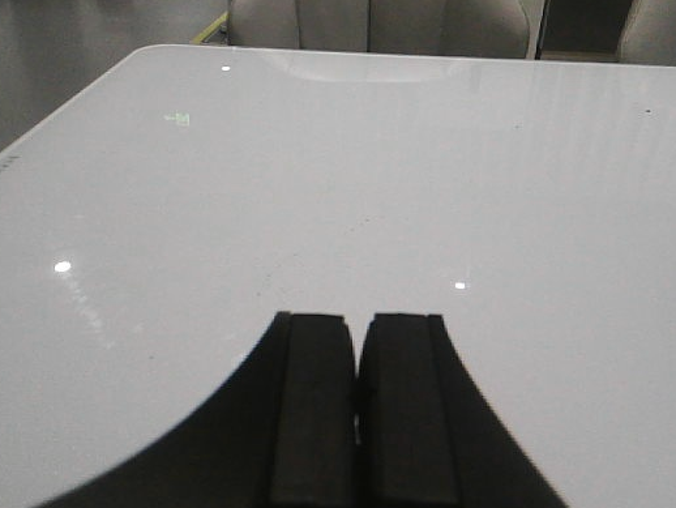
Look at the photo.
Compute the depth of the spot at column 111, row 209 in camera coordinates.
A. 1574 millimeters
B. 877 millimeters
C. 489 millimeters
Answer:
C. 489 millimeters
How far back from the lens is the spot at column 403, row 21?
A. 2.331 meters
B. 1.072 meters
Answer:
B. 1.072 meters
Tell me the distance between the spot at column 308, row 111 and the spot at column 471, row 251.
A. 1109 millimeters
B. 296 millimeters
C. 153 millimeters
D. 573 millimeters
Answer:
B. 296 millimeters
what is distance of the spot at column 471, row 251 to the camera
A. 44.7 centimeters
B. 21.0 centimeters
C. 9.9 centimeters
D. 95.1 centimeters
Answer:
A. 44.7 centimeters
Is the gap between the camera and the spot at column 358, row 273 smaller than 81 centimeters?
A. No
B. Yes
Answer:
B. Yes
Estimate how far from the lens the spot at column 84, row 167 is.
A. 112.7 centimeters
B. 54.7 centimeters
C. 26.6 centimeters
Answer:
B. 54.7 centimeters
